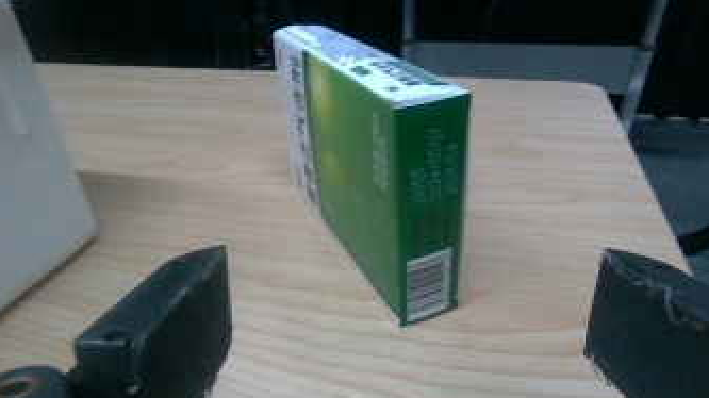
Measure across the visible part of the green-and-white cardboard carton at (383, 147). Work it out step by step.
True span: about 10.9 cm
Opposite edges: (368, 46), (411, 322)
Span in pixels = sqrt((411 - 368)^2 + (322 - 46)^2) = 279 px
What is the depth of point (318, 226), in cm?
24.8
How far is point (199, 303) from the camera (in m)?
0.082
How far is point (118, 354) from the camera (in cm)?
6.1
